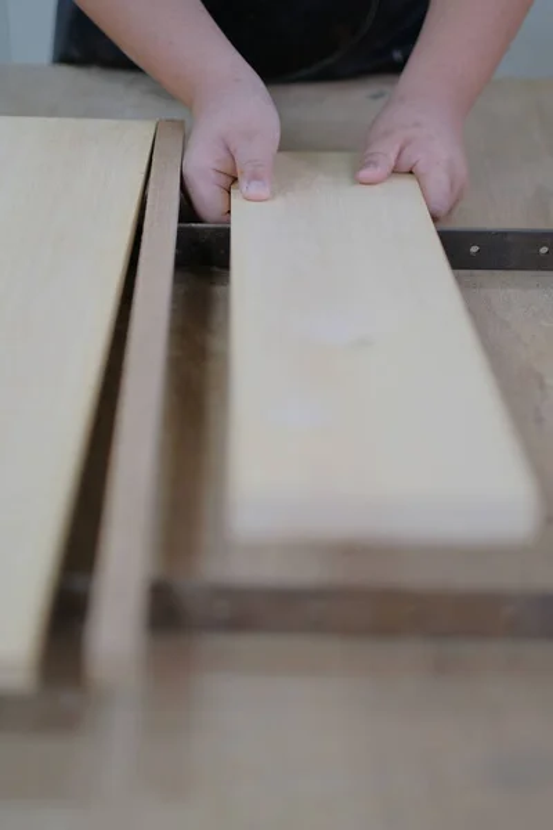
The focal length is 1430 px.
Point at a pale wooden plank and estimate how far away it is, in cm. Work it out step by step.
Pixel: (136, 433)
Opposite edges: (111, 678), (173, 122)
Apparent size = sqrt((173 - 111)**2 + (678 - 122)**2) = 559 px
Actual size ~ 42.0 cm
Distance = focal length * actual size / apparent size = 1430 * 42.0 / 559 = 107.4 cm
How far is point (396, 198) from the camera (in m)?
1.45
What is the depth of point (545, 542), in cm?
113.8
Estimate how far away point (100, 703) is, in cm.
105.4
